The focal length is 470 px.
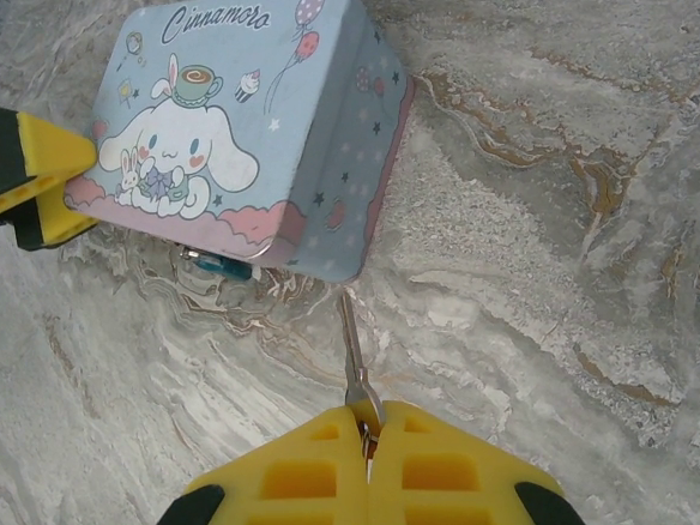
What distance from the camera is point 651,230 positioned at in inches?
7.25

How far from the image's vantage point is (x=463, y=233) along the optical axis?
0.739 feet

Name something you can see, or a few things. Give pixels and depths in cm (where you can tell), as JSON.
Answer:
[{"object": "key", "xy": [355, 355]}, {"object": "cartoon tin", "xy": [235, 134], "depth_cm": 20.9}, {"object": "marble table", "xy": [553, 267], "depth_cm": 20.1}]

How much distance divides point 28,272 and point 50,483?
0.622 ft

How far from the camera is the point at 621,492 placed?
0.172m

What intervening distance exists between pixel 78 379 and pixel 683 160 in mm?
403

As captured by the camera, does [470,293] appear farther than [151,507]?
No

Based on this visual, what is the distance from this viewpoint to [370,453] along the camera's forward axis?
7.5 cm

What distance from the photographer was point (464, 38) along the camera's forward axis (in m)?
0.248

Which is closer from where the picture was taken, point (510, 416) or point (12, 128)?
point (510, 416)

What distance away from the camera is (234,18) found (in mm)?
227

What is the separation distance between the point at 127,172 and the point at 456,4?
20.1 centimetres

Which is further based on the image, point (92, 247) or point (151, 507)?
point (92, 247)

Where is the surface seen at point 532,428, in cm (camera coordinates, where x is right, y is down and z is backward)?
(7.6, 6.9, -19.2)

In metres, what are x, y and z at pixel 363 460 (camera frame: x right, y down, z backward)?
(0.002, 0.030, -0.070)

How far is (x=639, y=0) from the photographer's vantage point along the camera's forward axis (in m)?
0.205

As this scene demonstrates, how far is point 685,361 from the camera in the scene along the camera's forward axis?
17.0 cm

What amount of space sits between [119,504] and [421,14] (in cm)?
35.7
